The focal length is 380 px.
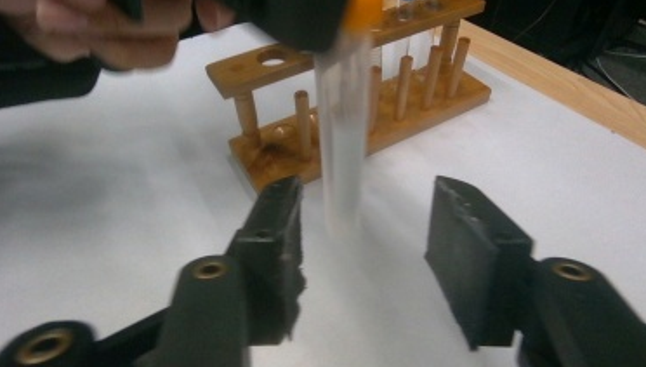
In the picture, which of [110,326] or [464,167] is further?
[464,167]

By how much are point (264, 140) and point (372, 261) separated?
13.6 centimetres

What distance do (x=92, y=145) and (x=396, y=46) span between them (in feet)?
0.935

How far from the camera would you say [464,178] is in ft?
0.974

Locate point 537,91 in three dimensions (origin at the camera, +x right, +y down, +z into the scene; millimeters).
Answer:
(235, -101, 408)

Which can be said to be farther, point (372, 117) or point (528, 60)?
point (528, 60)

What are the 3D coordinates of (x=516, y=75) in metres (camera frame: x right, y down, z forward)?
(0.222, -0.124, 0.429)

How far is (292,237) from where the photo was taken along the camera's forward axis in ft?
0.282

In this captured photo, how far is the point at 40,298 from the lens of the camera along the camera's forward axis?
24.2 centimetres

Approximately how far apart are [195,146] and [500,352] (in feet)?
0.915

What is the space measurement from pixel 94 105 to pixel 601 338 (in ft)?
1.453

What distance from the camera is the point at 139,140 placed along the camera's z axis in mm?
346

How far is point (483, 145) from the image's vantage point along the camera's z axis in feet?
1.056

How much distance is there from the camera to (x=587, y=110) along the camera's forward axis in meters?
0.381

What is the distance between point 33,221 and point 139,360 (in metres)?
0.289

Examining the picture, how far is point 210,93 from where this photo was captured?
0.394 meters

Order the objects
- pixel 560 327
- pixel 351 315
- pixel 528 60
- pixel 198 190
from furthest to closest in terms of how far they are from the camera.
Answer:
1. pixel 528 60
2. pixel 198 190
3. pixel 351 315
4. pixel 560 327

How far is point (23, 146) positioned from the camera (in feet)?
1.133

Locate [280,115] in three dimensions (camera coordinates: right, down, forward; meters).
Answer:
(-0.041, -0.065, 0.362)

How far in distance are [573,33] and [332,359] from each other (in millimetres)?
1661

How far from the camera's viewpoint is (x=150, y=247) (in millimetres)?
265

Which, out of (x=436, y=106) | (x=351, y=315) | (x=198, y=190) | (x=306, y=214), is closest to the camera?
(x=351, y=315)
